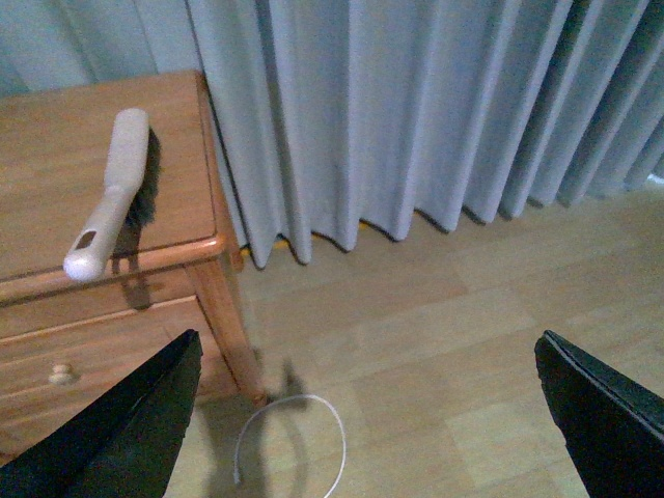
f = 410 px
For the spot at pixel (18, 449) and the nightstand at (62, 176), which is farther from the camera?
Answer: The spot at pixel (18, 449).
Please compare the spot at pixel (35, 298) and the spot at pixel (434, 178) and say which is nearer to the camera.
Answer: The spot at pixel (35, 298).
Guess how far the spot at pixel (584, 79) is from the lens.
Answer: 0.884m.
